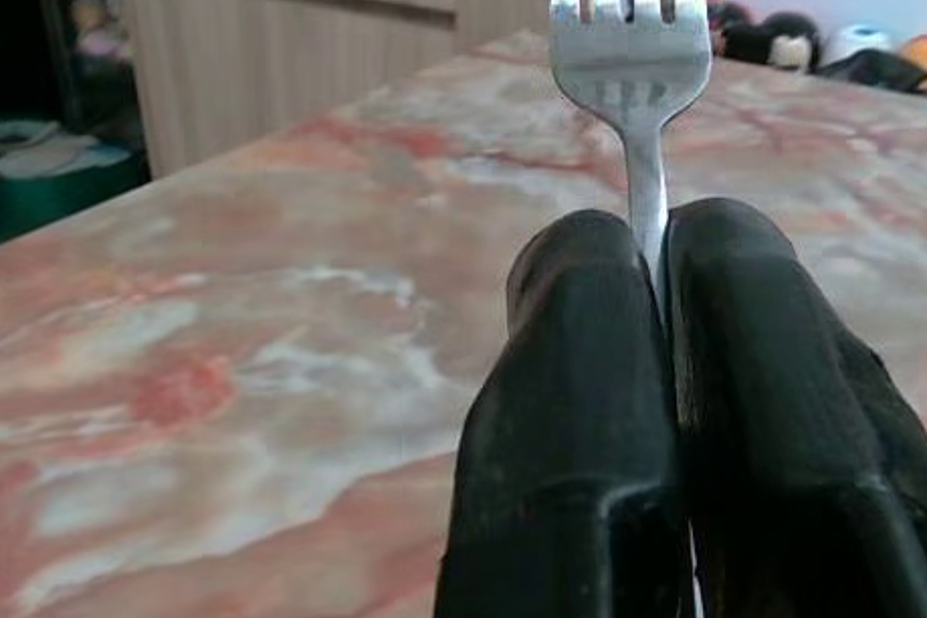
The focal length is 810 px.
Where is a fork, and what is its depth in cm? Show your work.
Location: (641, 69)
Opposite edges: (550, 54), (709, 54)
Span in pixels = 709 − 550 = 159 px
Actual span ≈ 2.4 cm
Distance = focal length × actual span ÷ span in pixels = 810 × 2.4 ÷ 159 = 12.2 cm
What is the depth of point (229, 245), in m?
0.418
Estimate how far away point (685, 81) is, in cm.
11.7
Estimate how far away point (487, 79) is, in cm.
69.8
